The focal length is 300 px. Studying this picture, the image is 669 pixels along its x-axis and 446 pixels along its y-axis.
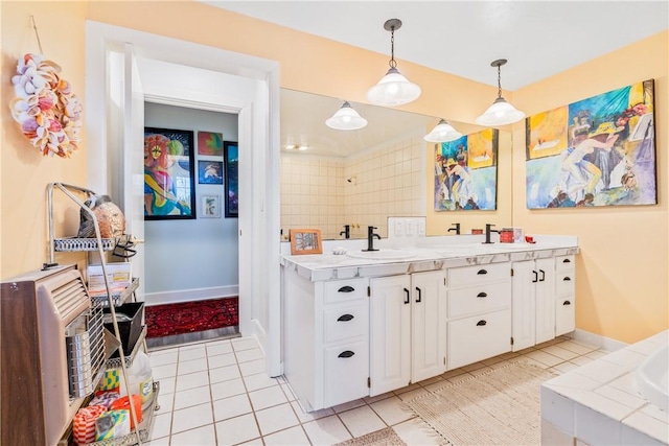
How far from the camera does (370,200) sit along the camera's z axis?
2443mm

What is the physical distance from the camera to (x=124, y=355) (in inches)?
53.0

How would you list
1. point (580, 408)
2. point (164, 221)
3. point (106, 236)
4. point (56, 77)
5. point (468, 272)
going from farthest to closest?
1. point (164, 221)
2. point (468, 272)
3. point (106, 236)
4. point (56, 77)
5. point (580, 408)

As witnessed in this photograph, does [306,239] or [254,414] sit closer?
[254,414]

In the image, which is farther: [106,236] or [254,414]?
[254,414]

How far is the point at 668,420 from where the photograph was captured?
0.59 meters

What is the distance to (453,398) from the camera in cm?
180

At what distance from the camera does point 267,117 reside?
2.18m

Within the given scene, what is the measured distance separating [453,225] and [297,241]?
1582 millimetres

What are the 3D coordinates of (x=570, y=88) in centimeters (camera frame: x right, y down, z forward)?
(210, -120, 267)

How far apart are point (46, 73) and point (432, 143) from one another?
258 centimetres

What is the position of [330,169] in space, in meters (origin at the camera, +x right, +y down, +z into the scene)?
(-0.03, -0.42, 2.35)

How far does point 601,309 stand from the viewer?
2.51 metres

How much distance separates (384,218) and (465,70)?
1.60 metres

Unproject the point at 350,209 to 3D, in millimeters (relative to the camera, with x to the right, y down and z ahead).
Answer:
(128, -108, 2375)

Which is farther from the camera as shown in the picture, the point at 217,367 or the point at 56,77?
the point at 217,367

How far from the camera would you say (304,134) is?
2.24m

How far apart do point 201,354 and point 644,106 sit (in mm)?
3839

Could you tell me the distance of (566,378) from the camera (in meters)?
0.73

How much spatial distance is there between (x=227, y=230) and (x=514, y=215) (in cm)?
348

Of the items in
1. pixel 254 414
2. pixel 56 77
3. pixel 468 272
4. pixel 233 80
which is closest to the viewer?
pixel 56 77

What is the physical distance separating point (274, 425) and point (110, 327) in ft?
3.10

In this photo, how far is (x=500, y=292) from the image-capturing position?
2.14 metres
